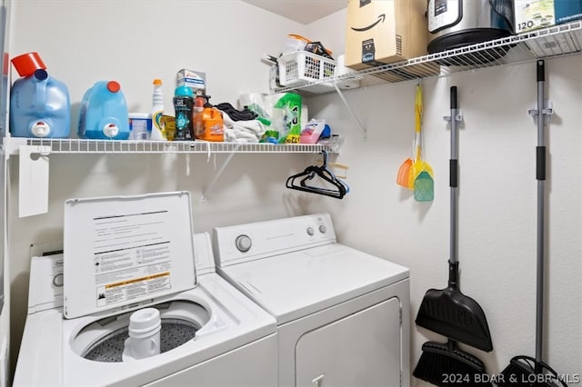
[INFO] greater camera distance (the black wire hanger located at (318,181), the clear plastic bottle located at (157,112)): the black wire hanger
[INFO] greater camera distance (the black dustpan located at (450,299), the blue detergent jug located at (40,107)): the black dustpan
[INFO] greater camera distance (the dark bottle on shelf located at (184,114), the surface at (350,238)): the surface at (350,238)
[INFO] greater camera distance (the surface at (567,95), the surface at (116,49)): the surface at (116,49)
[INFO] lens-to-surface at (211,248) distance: 6 feet
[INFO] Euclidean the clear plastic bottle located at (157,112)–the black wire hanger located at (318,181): 3 feet
